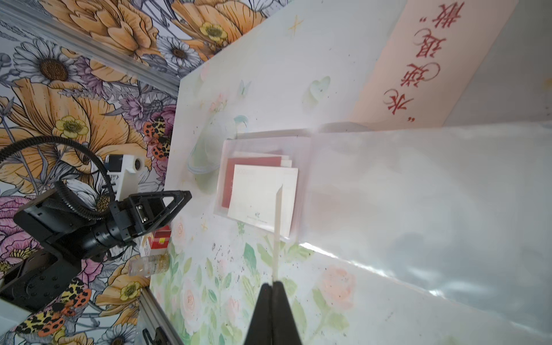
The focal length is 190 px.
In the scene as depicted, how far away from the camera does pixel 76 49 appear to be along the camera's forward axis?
0.545 metres

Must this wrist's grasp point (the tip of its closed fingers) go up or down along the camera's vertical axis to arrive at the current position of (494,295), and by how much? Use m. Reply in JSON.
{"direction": "down", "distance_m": 0.035}

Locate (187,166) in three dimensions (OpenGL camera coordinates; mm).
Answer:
(-248, 37, -576)

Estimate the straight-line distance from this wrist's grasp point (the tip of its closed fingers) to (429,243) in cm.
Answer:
17.5

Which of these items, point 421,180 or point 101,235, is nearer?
point 421,180

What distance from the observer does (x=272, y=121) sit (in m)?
0.351

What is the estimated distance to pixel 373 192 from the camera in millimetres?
221

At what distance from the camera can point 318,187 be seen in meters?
0.269

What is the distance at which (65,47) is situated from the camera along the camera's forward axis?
0.532m

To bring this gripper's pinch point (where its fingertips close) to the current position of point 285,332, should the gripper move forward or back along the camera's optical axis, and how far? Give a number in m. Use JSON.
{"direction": "back", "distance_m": 0.031}

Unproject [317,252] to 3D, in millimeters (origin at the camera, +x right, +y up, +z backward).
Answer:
(63, -92, -262)

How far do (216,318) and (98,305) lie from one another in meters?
0.522

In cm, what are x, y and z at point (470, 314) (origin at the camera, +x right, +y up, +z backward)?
(16.8, -10.5, -16.2)

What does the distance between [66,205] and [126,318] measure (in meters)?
0.600

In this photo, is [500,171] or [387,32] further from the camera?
[387,32]

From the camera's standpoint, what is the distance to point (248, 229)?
0.361 metres

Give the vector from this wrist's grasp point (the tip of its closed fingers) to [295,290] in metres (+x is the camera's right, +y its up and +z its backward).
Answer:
(0.034, -0.098, -0.184)

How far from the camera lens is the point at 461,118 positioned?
7.08 inches

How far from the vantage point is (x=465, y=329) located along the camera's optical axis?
163mm

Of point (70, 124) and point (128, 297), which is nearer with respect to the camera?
point (70, 124)

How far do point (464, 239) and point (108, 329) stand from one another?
96.4 cm

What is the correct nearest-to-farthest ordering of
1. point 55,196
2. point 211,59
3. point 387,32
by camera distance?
point 387,32
point 55,196
point 211,59

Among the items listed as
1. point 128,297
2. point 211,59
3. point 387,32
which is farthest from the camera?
point 128,297

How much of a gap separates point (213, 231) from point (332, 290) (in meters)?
0.290

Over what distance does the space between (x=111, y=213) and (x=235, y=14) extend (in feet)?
1.457

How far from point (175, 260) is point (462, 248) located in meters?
0.613

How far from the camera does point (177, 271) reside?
541 millimetres
